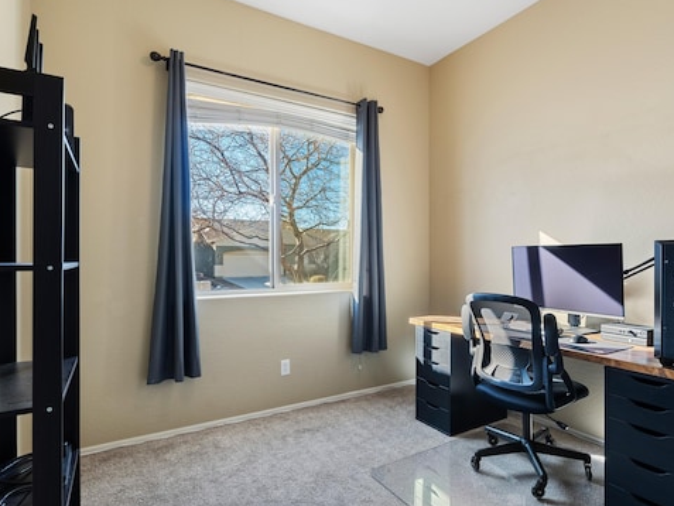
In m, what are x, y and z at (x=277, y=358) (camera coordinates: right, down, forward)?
(-0.43, 0.77, 3.17)

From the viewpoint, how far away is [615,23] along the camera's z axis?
2392 mm

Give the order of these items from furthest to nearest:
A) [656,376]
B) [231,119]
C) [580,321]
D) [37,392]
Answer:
[231,119]
[580,321]
[656,376]
[37,392]

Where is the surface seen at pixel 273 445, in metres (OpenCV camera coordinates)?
(-0.38, 1.18, 2.62)

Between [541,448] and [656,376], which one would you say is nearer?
[656,376]

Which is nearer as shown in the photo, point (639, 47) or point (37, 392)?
point (37, 392)

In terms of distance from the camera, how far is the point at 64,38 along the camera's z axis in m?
2.56

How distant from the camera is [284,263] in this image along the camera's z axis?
331 centimetres

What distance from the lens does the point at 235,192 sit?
3.11m

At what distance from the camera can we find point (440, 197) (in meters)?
3.74

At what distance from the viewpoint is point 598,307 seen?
224cm

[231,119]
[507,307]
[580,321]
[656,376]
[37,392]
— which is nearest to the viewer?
[37,392]

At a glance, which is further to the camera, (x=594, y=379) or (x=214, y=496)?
(x=594, y=379)

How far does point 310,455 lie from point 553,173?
2368 millimetres

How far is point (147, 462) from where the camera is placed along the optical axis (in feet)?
8.08

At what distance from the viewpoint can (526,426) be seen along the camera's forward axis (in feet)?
7.23

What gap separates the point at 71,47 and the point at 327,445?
109 inches

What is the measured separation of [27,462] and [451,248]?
3.03m

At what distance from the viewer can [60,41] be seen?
2.55 metres

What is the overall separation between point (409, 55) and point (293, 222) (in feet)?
5.94

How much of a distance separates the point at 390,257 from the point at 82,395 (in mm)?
2345

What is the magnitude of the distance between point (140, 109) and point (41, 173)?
6.34 feet

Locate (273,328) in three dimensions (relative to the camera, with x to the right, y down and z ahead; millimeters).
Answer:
(-455, 553, 3158)
